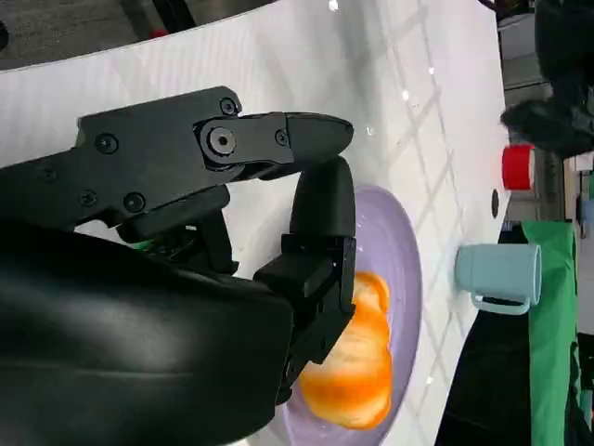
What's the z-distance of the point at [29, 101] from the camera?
14.8 cm
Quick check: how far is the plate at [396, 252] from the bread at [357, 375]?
16.2 cm
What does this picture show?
A black robotic gripper is over a white surface, with tableware, a bread-like item and a pale blue mug in view.
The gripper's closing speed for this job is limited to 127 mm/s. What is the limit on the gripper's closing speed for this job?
127 mm/s
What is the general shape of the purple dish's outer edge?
Rounded
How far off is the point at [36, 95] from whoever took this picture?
15.0 cm
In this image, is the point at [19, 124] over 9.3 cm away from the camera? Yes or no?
Yes
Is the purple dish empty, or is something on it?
Something is on it
